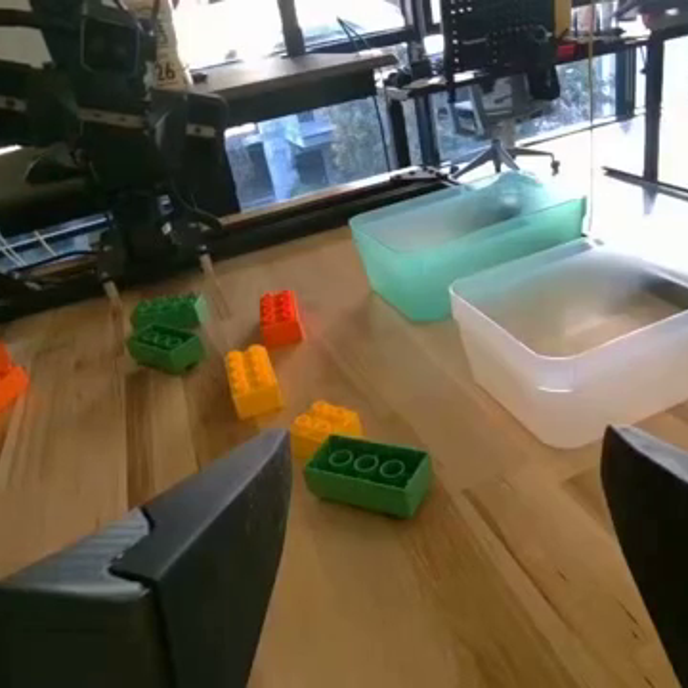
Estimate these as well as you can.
> If air were blown at the teal bin at (451,251) from the outside inward toward the photo's middle, which way would the teal bin at (451,251) be pushed, left or right?
left
> If some code reports x(the green brick at (371,476)) > x(the yellow block at (249,365)) for this photo, which way across the image, left or right, does its x-axis run?
right
> Would light from a torch held at the yellow block at (249,365) have to travel right or left across the picture to reach the green brick at (371,476)?
right
> If y increases upward from the bottom of the image, is the y of the green brick at (371,476) minus the y of the yellow block at (249,365) positive or negative?
negative
> If this photo were printed and then turned round through a half circle, which side would the teal bin at (451,251) be on, left or right?
left
